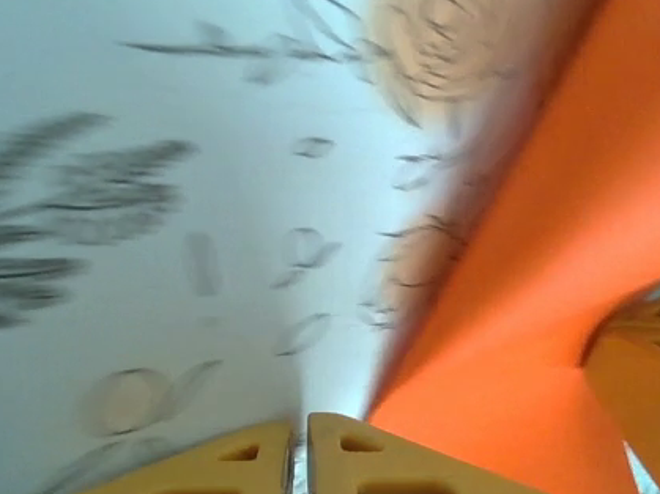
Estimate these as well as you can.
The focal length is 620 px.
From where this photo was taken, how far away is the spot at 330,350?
Around 9.3 centimeters.
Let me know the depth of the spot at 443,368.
That's 11.1 centimeters.
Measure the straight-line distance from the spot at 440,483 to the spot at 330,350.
About 2.7 centimeters, straight-line.
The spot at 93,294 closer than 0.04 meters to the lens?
no
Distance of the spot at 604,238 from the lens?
The spot at 604,238 sits about 10.5 centimeters away.
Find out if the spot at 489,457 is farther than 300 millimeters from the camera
no
